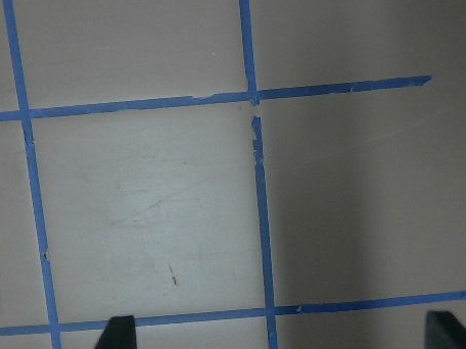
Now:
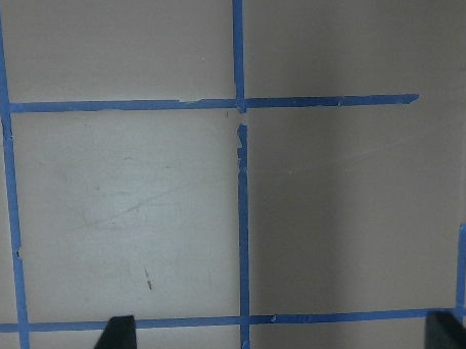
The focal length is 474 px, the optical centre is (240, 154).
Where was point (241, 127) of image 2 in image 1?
[255, 119]
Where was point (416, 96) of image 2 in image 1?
[429, 77]
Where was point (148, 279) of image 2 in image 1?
[173, 274]
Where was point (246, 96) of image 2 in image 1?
[258, 88]
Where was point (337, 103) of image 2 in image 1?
[349, 89]
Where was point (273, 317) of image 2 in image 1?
[298, 308]
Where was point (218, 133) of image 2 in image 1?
[232, 126]
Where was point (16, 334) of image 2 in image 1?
[48, 334]
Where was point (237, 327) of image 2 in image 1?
[263, 318]
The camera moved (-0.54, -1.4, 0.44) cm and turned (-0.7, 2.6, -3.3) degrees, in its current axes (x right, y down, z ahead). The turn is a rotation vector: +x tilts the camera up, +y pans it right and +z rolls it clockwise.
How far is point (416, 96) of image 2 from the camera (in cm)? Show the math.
In image 1: (429, 77)
Lens distortion: small
Without the rotation = (429, 77) rotated by (0.7, -2.6, 3.3) degrees = (409, 83)
Disparity in y = 83 - 96 = -13 px
Pixels from centre = 83 - 154 = -71 px
Depth = (focal length * move down - pixels from centre * move ahead) / disparity = (474 * (-1.4) - (-71) * 0.44) / (-13) = (-663.6 - (-31.24)) / (-13) = -632.36 / (-13) = 48.6 cm
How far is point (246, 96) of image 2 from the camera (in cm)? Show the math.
In image 1: (258, 88)
Lens distortion: small
Without the rotation = (258, 88) rotated by (0.7, -2.6, 3.3) degrees = (240, 83)
Disparity in y = 83 - 96 = -13 px
Pixels from centre = 83 - 154 = -71 px
Depth = (focal length * move down - pixels from centre * move ahead) / disparity = (474 * (-1.4) - (-71) * 0.44) / (-13) = (-663.6 - (-31.24)) / (-13) = -632.36 / (-13) = 48.6 cm
